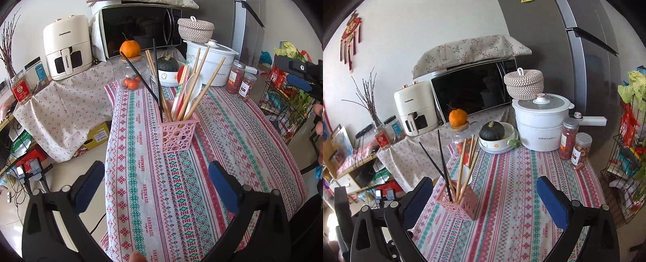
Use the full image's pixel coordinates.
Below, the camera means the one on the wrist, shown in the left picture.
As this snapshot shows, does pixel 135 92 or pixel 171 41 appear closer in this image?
pixel 135 92

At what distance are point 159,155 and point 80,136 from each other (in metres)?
0.433

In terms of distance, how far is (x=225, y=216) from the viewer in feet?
0.551

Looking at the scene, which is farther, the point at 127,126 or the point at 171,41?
the point at 171,41

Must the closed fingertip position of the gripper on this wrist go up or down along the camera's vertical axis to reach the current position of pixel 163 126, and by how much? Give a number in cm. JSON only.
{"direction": "up", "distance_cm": 3.5}

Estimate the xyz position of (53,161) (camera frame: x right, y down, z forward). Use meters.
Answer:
(-0.642, 0.216, 0.557)

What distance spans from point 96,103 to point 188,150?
51.8 centimetres

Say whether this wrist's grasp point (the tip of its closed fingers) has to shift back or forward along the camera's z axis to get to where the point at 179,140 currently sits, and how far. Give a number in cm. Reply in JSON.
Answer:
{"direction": "forward", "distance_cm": 12.6}

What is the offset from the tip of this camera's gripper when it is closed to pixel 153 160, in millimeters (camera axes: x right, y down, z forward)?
(-4, 41, 141)

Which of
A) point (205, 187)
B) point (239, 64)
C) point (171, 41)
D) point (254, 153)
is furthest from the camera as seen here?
point (171, 41)

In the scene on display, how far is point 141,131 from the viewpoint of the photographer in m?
0.326

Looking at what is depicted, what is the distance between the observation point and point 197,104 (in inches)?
8.70

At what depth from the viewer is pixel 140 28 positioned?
435mm

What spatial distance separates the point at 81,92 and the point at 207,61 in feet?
1.852

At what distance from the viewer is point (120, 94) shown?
0.449 meters

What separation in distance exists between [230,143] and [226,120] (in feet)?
0.315

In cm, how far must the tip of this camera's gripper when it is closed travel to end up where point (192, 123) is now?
12.4

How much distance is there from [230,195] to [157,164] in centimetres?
20.9

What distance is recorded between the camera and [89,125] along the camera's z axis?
21.69 inches

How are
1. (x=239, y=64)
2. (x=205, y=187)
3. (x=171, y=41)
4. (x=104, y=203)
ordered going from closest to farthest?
(x=205, y=187) → (x=239, y=64) → (x=104, y=203) → (x=171, y=41)

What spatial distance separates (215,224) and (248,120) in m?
0.355

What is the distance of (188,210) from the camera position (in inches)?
7.51

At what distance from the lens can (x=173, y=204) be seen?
0.201 meters

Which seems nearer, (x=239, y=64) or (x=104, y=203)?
(x=239, y=64)

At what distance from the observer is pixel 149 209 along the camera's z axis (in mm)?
196

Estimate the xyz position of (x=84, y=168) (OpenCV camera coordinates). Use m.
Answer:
(-0.384, 0.224, 0.563)

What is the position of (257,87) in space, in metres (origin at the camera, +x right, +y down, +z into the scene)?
(1.491, -0.584, 1.298)
